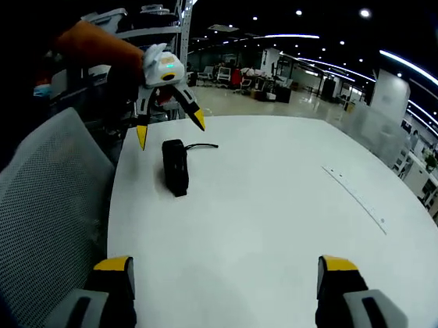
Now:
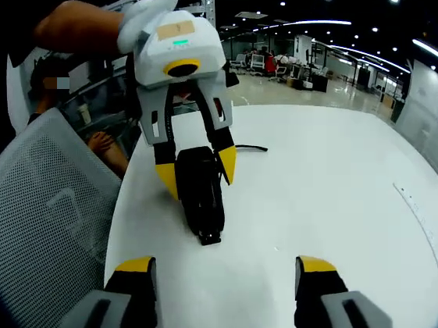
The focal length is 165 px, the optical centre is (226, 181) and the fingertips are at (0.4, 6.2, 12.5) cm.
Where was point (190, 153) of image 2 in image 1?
[170, 142]
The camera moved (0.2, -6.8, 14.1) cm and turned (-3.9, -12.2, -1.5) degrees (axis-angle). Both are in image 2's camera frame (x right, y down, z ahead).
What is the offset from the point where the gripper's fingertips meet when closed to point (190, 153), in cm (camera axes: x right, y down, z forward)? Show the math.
Same point in image 1: (170, 142)
Lens distortion: too large to triangulate
Estimated depth ≈ 17.3 cm
Right of the camera = (x - centre x) * depth / focal length = (190 - 226) * 17.3 / 165 = -3.8 cm
Down from the camera = (y - centre y) * depth / focal length = (153 - 181) * 17.3 / 165 = -2.9 cm
Offset = (right, down, depth) - fingertips = (-3.8, -2.9, 17.3) - (0.4, 6.2, 12.5) = (-4.2, -9.1, 4.8) cm
If I closed now, would that point be between the fingertips? no
